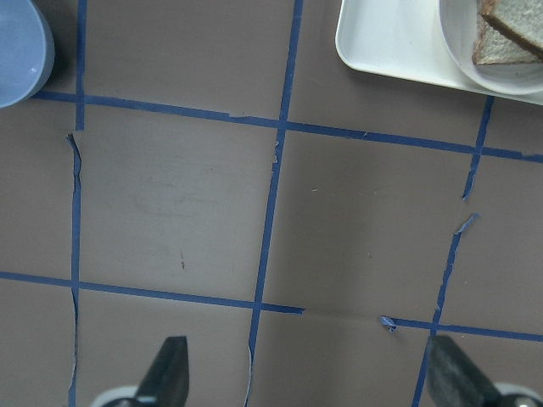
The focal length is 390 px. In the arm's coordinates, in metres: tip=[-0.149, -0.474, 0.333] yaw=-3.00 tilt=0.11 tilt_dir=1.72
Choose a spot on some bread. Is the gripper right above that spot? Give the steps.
Bread: pixel (517, 19)
Going straight down, the gripper lands at: (283, 193)
Offset right in the image ≈ 0.241 m
Offset up in the image ≈ 0.191 m
Image right, in the arm's axes = (cos(yaw), sin(yaw)) = (cos(-3.00), sin(-3.00)) = (-0.990, -0.141)
Image up, in the arm's axes = (-sin(yaw), cos(yaw)) = (0.141, -0.990)
Move = offset right × image right + offset up × image up = 0.241 × (-0.990, -0.141) + 0.191 × (0.141, -0.990) = (-0.212, -0.223) m
New position = tip + move = (-0.149, -0.474) + (-0.212, -0.223) = (-0.361, -0.697) m
Distance to move = √((-0.212)² + (-0.223)²) = 0.308 m
Lined up (within 0.02 m)? 0.308 ≥ 0.02, so no
